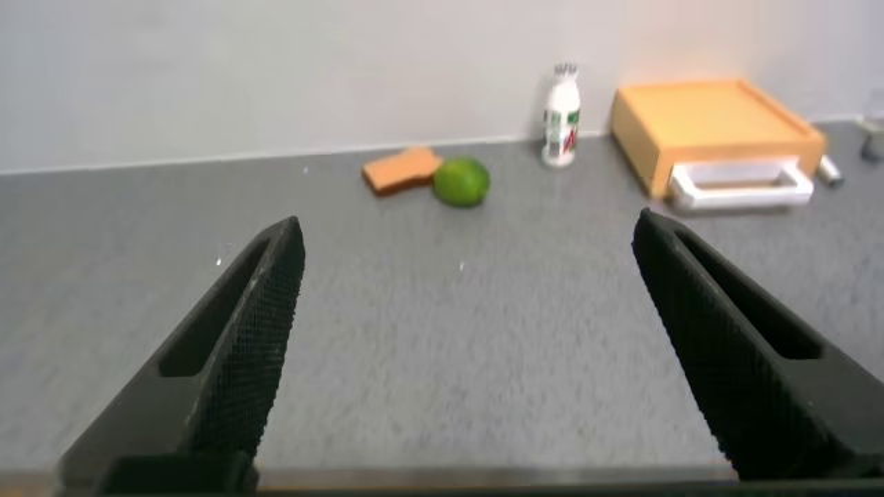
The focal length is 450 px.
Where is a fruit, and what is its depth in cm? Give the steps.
Position in the image: (462, 178)
Edges: (434, 182), (489, 182)
Apparent span = 489 - 434 = 55 px
Physical span ~ 7.7 cm
Distance from the camera = focal length * physical span / apparent span = 450 * 7.7 / 55 = 63.0 cm
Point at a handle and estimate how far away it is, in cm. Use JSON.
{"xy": [778, 171], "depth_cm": 55.8}
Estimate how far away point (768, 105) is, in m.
0.618
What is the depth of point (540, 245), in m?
0.551
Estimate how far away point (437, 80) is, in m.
0.718
